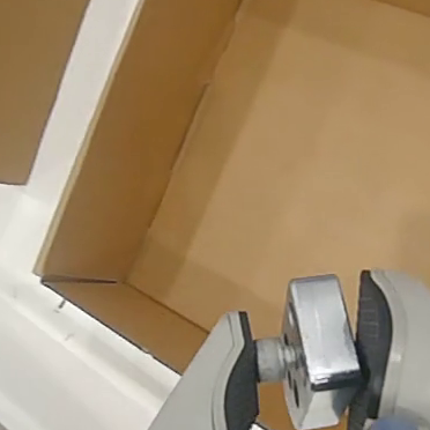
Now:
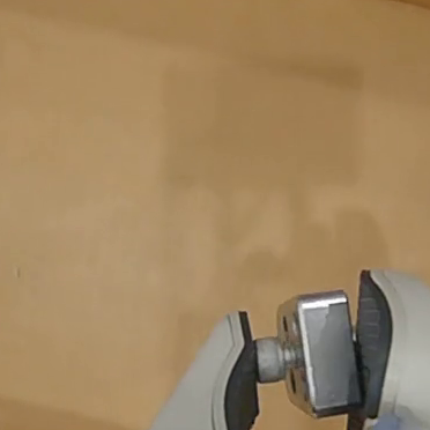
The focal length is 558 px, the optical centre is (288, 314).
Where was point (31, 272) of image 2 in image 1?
[335, 228]
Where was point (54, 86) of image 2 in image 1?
[391, 109]
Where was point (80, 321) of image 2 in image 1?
[358, 270]
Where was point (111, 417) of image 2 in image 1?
hidden
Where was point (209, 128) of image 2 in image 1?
out of view
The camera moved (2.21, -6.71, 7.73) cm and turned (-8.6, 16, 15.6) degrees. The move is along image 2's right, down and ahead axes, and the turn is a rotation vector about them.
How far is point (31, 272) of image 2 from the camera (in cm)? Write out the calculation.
Same point in image 1: (335, 228)
Lens distortion: too large to triangulate
Estimated depth ≈ 20.4 cm
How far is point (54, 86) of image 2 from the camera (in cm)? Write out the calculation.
Same point in image 1: (391, 109)
Lens distortion: too large to triangulate
Estimated depth ≈ 19.0 cm
